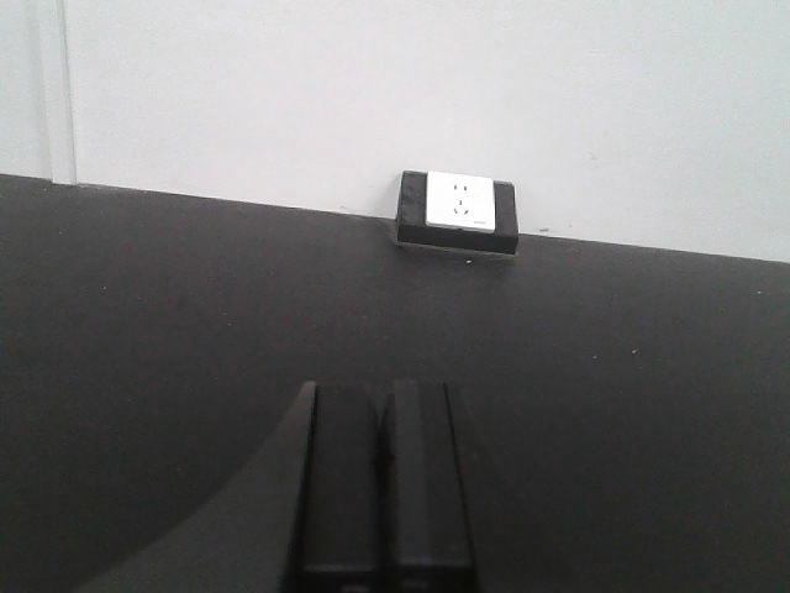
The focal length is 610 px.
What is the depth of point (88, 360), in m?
0.426
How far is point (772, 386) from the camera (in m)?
0.516
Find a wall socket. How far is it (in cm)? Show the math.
Pixel: (459, 200)
Endpoints: (426, 198), (494, 206)
Size in pixels = sqrt((494 - 426)^2 + (206 - 198)^2) = 68 px
Real size: about 8.6 cm
Distance = focal length * real size / size in pixels = 610 * 8.6 / 68 = 77.1 cm
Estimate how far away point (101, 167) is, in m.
0.789
